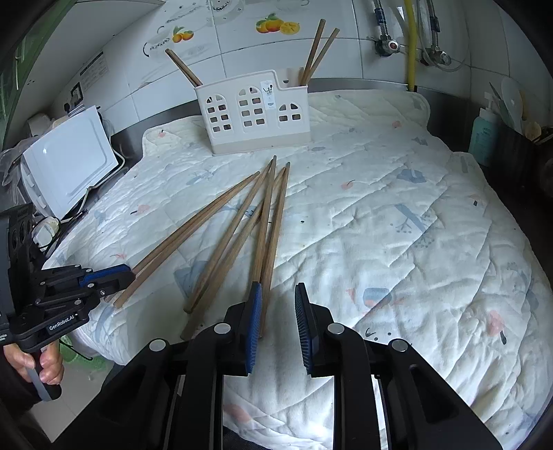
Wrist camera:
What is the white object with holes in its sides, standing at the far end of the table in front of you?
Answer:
A plastic basket
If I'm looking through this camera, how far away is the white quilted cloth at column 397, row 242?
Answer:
162 millimetres
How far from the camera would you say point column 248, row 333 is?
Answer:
78 millimetres
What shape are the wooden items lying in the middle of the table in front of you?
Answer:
Long, thin and straight
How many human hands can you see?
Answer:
You can see one human hand.
